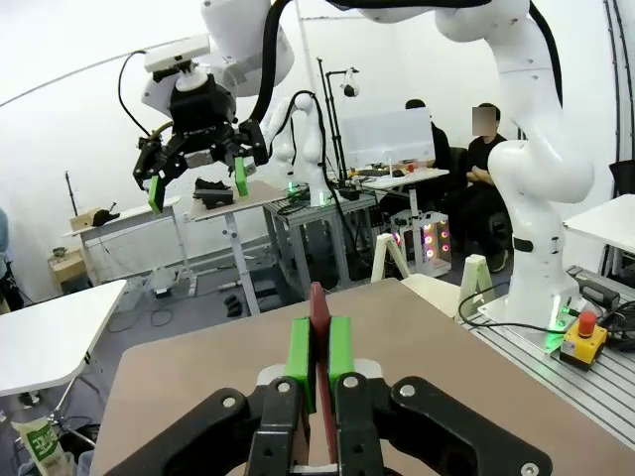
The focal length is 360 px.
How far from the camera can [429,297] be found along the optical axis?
1087mm

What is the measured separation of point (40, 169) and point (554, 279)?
431.8 centimetres

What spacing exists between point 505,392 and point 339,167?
2554 mm

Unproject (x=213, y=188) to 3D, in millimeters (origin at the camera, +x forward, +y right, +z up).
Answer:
(2333, -710, 376)

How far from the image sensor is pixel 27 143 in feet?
9.395

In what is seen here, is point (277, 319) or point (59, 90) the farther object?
point (59, 90)

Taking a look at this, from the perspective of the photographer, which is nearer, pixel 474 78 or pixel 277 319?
pixel 277 319

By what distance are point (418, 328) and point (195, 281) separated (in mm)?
3211

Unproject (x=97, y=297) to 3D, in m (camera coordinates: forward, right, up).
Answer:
(0.971, -0.694, -0.166)

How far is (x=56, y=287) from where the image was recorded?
3.373 metres

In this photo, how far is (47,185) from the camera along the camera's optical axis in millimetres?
3073

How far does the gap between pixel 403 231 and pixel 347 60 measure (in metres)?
2.156

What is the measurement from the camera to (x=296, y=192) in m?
2.755

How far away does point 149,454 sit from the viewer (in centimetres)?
7.9

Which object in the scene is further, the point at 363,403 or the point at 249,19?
the point at 249,19

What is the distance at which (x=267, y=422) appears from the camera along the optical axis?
94 millimetres

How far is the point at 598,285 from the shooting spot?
716 millimetres
